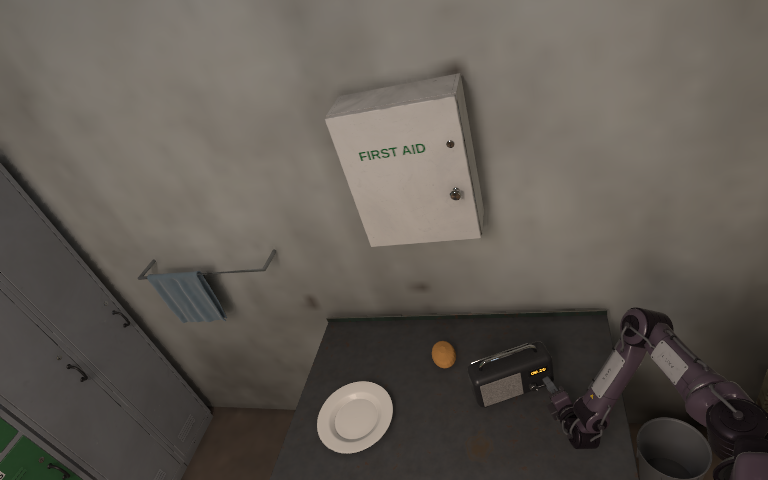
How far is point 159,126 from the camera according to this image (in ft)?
5.293

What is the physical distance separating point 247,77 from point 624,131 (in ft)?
3.584

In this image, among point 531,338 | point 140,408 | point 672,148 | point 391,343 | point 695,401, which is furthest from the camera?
point 140,408

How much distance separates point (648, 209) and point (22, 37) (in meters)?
2.012

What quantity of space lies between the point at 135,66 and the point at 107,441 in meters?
1.637

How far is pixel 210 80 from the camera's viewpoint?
57.60 inches

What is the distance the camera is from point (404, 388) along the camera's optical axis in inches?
66.54

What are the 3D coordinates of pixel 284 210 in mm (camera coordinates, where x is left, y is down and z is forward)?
(363, -108, 1742)

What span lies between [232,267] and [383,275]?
0.653 metres

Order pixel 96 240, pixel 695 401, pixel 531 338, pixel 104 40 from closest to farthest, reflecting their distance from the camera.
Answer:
pixel 695 401 < pixel 104 40 < pixel 531 338 < pixel 96 240

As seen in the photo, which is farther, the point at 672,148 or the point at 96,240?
the point at 96,240

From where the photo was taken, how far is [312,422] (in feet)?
5.515

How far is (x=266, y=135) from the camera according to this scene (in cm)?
155.0

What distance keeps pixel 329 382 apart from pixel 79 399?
3.640 ft

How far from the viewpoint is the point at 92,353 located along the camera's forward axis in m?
2.088

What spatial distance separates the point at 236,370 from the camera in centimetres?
253.6

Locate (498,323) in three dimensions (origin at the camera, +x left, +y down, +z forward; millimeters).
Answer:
(-433, 316, 1806)

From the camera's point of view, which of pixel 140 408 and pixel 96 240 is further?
pixel 140 408

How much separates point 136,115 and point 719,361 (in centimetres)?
227.1

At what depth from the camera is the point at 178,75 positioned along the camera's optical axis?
147.4 cm

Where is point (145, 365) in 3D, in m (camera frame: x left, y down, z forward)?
(1.176, 0.619, 2.353)

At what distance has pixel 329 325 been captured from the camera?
6.686ft

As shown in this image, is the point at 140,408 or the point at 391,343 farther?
the point at 140,408
